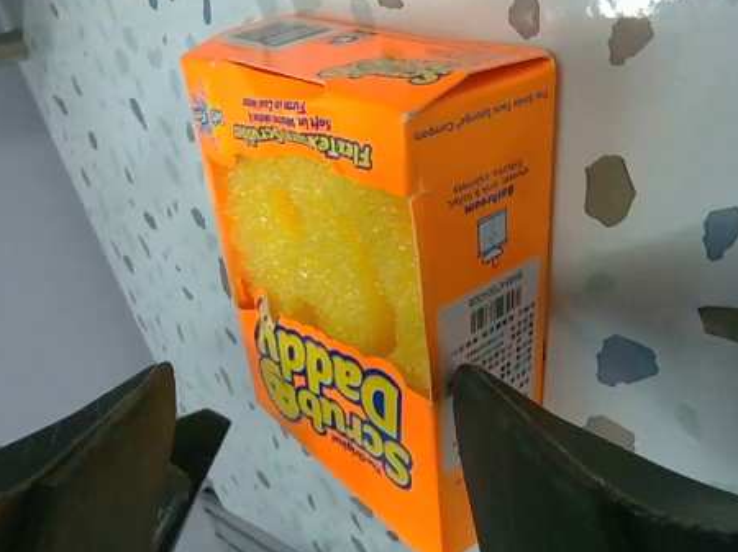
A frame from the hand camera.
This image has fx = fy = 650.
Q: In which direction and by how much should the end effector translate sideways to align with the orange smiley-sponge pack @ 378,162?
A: 0.5 inches to the right
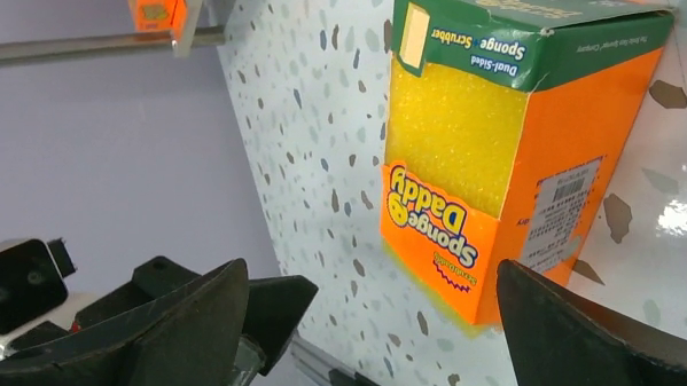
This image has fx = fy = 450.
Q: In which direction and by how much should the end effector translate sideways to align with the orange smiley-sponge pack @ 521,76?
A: 1.6 inches to the right
